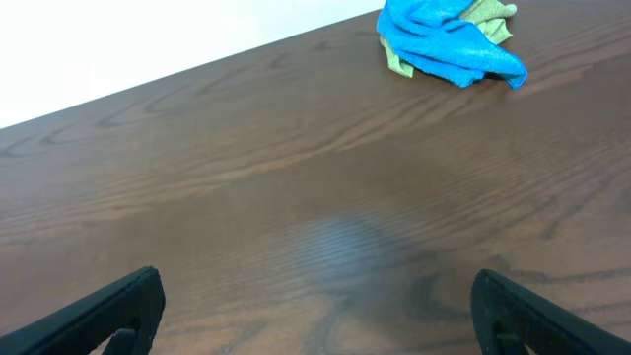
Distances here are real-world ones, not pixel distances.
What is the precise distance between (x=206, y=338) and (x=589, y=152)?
41.7 cm

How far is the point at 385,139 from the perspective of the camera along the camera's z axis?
1.305 ft

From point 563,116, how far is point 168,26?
25.24 inches

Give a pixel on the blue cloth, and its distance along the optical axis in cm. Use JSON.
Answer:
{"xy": [449, 39], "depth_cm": 42.7}

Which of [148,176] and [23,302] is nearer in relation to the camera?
[23,302]

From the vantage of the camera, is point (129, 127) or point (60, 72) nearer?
point (129, 127)

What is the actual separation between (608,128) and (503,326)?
1.253ft

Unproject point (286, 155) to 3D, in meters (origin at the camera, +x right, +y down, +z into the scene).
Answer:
(-0.034, -0.027, 0.420)

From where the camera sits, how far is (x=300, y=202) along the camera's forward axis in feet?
1.192

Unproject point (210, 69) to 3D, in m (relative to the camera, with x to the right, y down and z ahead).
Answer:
(-0.201, -0.209, 0.626)

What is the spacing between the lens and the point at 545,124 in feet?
1.178

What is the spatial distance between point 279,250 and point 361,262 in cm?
8.5

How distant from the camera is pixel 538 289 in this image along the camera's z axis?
254 millimetres

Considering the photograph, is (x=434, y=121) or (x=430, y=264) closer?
(x=430, y=264)

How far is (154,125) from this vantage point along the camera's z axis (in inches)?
21.17

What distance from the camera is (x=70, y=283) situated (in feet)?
1.184

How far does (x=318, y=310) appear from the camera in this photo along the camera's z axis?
11.10 inches

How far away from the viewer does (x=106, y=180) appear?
468mm
